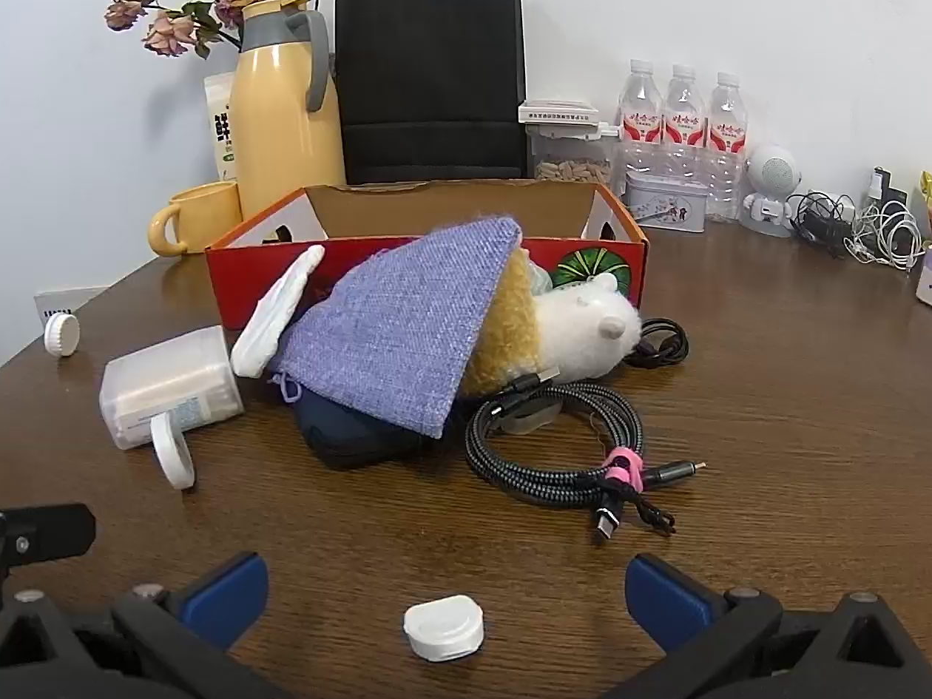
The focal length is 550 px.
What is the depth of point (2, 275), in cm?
110.8
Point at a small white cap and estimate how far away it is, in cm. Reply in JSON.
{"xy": [445, 629], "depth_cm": 18.2}
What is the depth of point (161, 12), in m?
0.504
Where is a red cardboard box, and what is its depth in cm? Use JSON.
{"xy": [564, 219], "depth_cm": 55.6}
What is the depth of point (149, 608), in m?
0.078
